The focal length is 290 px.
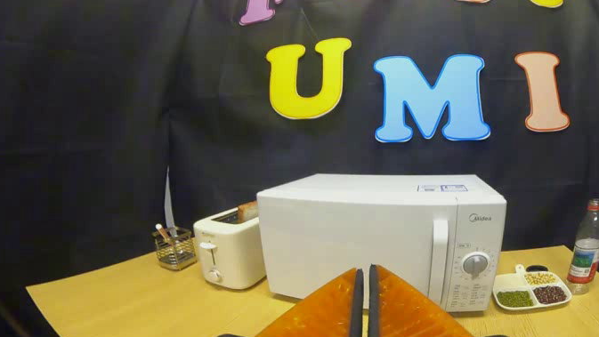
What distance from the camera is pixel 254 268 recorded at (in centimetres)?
56.4

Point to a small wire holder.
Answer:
(175,247)

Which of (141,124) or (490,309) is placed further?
(141,124)

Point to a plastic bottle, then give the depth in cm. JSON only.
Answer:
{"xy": [587, 245], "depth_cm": 29.7}

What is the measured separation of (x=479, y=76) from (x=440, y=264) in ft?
2.245

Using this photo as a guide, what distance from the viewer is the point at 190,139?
108.8 cm

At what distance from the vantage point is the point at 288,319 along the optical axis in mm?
98

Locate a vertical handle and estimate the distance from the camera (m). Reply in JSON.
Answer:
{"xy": [439, 262], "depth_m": 0.357}

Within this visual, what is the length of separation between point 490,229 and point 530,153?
1.727 ft

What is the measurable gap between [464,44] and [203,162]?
1.026 m

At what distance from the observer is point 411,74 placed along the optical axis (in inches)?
31.31

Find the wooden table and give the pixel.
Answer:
[148, 320]

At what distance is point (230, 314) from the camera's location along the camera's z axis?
1.490 ft

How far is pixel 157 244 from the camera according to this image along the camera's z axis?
66.2 cm

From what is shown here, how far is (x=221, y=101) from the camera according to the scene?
3.430 feet

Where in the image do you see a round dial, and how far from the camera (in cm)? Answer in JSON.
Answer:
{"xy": [475, 264], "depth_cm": 34.3}

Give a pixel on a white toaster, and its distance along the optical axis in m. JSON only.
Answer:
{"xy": [230, 250], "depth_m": 0.532}

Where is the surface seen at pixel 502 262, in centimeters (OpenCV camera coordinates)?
(45.2, 26.6, 52.6)

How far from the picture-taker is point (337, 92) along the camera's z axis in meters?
0.892

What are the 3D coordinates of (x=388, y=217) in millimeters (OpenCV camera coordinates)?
(124, 81, 395)

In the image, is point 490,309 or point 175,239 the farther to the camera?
point 175,239

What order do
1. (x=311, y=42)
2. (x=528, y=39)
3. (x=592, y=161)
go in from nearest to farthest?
(x=592, y=161) → (x=528, y=39) → (x=311, y=42)

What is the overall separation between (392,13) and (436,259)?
35.09 inches
